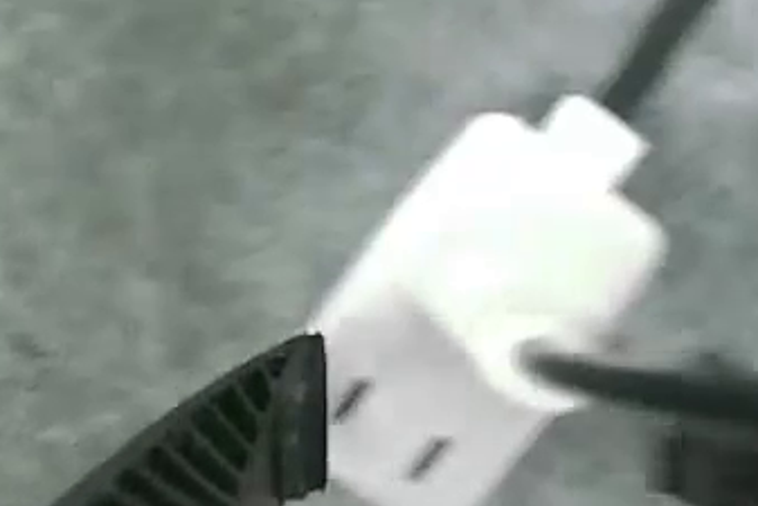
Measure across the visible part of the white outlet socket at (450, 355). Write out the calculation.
True size ~ 6.6 cm
Edges: (348, 489), (626, 127)
Size in pixels = sqrt((626 - 348)**2 + (489 - 127)**2) = 456 px
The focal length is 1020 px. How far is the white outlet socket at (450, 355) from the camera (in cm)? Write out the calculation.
Depth = focal length * true size / size in pixels = 1020 * 6.6 / 456 = 14.8 cm
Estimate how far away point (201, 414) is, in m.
0.11
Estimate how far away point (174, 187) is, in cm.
15.2
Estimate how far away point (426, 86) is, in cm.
14.6
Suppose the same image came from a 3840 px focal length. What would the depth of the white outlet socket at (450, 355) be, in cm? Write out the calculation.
Depth = focal length * true size / size in pixels = 3840 * 6.6 / 456 = 55.6 cm
